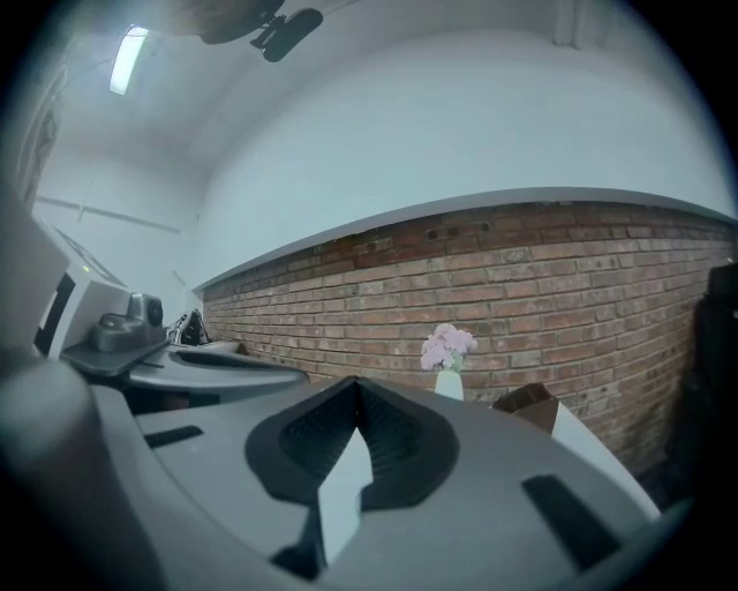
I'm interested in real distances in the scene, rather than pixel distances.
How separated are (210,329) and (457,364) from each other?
6.753ft

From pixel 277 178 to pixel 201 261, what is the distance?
4.058ft

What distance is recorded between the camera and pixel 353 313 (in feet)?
2.34

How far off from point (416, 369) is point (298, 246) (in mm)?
717

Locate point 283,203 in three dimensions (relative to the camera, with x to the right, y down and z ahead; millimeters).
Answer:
(-388, -447, 754)

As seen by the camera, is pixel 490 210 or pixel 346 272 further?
pixel 346 272

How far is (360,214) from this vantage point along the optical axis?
567 mm

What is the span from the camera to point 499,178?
37.5 centimetres

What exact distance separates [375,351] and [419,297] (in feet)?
0.87

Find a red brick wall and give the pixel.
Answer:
(555, 287)

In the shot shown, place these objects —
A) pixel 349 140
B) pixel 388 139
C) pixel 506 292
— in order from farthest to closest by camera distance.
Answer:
pixel 349 140 > pixel 388 139 > pixel 506 292

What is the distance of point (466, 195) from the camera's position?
42.6 cm

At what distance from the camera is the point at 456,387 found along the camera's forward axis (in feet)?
1.13

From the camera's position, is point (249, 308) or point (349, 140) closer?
point (349, 140)

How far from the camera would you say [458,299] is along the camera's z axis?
54.3cm

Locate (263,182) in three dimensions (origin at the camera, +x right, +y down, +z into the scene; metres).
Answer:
(-0.603, -0.685, 0.872)

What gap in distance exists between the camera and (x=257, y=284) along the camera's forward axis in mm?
1033

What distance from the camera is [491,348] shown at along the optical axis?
0.48 m
